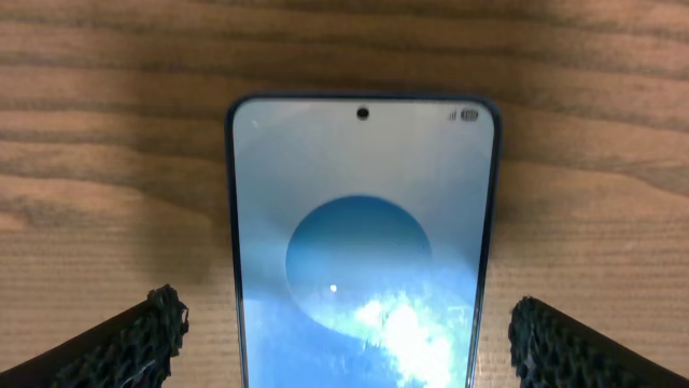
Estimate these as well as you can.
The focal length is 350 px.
Prompt: alignment move for the phone at (362, 171)?
Response: 0.5 centimetres right and 3.5 centimetres up.

Prompt: How far does the hand have to reach forward to get level with the phone at (362, 171)?
Response: 2.0 centimetres.

